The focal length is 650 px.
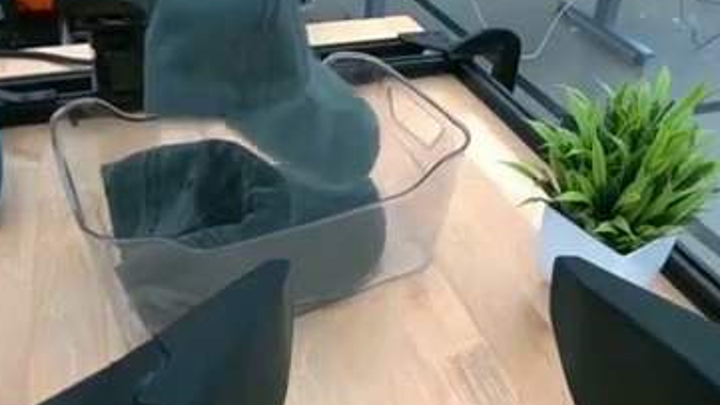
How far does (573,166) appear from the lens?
0.400 metres

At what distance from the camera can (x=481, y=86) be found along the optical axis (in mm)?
706

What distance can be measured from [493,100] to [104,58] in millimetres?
400

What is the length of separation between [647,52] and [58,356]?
9.663 feet

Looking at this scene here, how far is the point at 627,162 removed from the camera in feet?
1.263

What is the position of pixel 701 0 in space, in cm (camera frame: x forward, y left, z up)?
(351.7, -189.7, 112.2)

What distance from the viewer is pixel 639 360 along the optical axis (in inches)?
3.07

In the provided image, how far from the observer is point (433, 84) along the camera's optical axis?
0.730 metres

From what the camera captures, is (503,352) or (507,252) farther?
(507,252)

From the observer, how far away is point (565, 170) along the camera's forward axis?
402 mm

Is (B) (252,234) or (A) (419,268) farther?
(A) (419,268)

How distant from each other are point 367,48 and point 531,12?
266.0cm

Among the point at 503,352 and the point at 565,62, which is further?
the point at 565,62

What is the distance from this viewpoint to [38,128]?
61.6cm

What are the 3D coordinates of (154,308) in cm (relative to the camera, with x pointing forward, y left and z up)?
(37.1, 11.8, -6.0)

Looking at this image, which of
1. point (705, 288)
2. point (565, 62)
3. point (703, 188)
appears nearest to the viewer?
point (703, 188)

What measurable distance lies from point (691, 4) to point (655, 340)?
13.024 feet

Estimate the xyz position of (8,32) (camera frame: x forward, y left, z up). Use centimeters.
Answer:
(241.2, 134.5, 65.0)

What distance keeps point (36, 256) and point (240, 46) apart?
291 mm

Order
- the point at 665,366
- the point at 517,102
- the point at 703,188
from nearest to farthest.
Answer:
the point at 665,366
the point at 703,188
the point at 517,102

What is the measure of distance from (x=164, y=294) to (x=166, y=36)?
0.518ft

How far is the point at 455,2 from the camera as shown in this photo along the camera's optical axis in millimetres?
3217

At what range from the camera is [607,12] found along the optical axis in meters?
2.989
